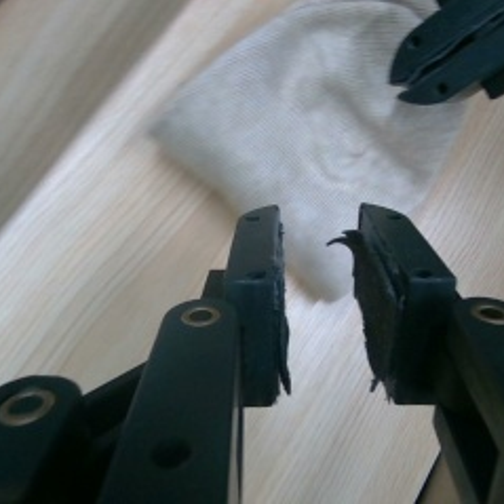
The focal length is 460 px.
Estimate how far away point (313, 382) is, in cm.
16.7
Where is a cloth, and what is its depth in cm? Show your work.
Pixel: (287, 127)
Edge pixels: (254, 33), (422, 196)
Span in the image = √((422 − 254)² + (196 − 33)²) = 234 px
True span ≈ 8.9 cm
Distance from the camera = focal length × true span ÷ span in the image = 460 × 8.9 ÷ 234 = 17.5 cm
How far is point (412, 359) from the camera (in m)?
0.08
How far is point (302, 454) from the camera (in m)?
0.16
